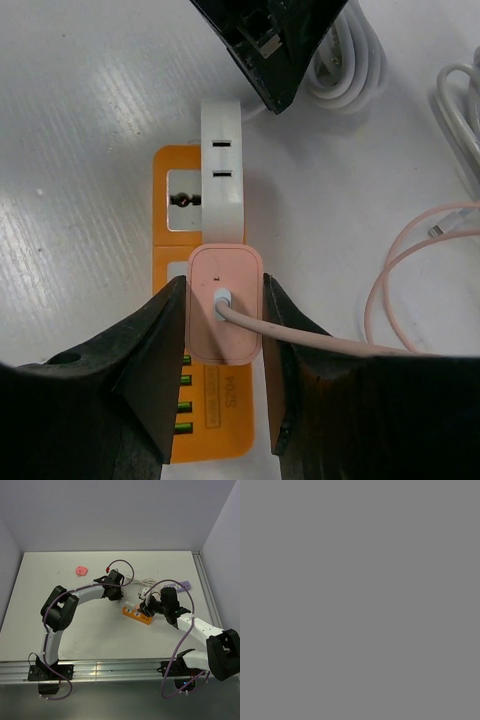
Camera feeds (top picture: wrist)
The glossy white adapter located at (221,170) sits 17 centimetres from the camera.
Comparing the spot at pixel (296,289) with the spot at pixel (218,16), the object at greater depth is the spot at pixel (296,289).
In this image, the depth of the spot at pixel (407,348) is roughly 24 centimetres.
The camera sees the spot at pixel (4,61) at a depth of 24 centimetres.
